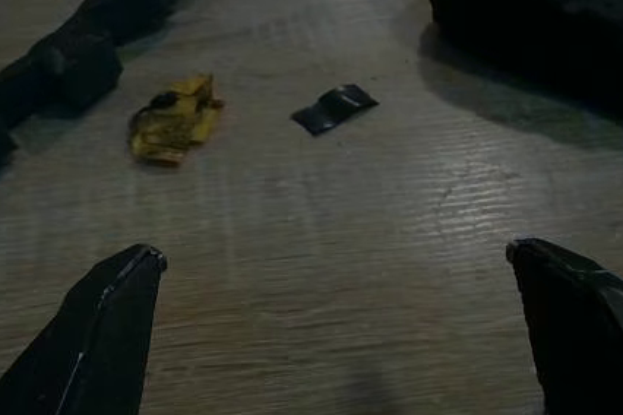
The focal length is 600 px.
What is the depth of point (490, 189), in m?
0.209
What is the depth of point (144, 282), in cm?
10.0
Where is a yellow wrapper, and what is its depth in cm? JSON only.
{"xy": [173, 119], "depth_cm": 24.8}
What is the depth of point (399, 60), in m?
0.276
